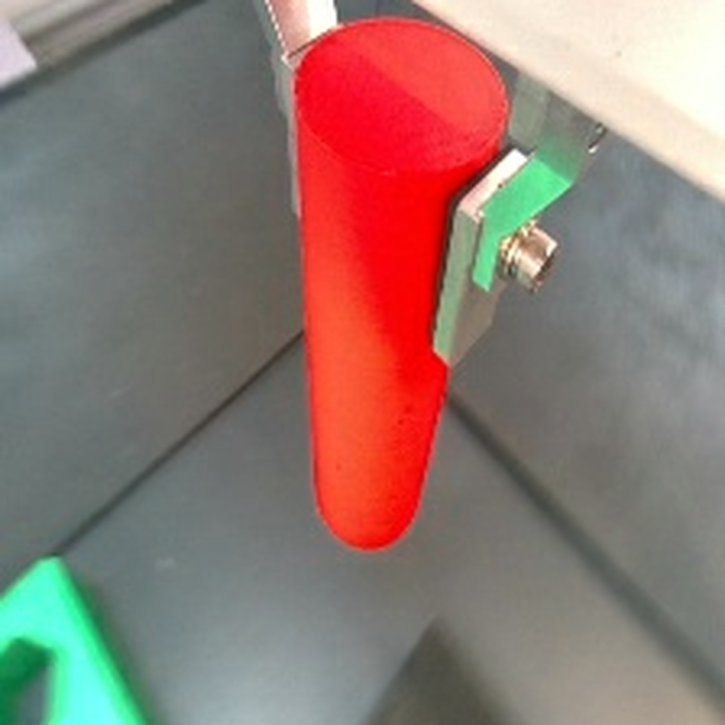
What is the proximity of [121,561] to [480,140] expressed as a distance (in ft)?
1.14

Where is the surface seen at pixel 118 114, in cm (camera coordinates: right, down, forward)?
(-17.4, -13.2, 35.4)

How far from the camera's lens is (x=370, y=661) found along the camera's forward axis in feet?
1.11

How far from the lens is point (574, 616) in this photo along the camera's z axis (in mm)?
354

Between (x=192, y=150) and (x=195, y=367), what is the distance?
0.411 feet

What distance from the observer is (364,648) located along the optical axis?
341 millimetres

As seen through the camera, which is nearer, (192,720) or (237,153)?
(192,720)

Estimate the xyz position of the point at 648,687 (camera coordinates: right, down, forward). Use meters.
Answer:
(0.189, 0.161, 0.336)

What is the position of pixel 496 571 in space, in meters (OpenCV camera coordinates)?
(0.096, 0.113, 0.366)

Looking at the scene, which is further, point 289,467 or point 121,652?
point 289,467

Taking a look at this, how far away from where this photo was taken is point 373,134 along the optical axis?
11.8 cm

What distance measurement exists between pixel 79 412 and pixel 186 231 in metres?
0.12

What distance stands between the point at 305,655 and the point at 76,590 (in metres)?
0.15

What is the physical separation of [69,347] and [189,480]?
112 mm

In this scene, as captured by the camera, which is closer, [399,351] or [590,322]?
[399,351]

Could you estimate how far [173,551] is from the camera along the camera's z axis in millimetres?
364

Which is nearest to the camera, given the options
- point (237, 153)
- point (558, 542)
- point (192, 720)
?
point (192, 720)

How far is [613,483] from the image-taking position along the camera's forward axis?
14.10 inches

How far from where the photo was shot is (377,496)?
203 millimetres

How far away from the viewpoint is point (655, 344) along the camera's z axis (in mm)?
347

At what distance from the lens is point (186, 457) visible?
1.300ft

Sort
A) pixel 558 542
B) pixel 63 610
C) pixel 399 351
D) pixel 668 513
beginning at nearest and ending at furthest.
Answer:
1. pixel 399 351
2. pixel 63 610
3. pixel 668 513
4. pixel 558 542

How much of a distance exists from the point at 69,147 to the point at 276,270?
16.3 cm
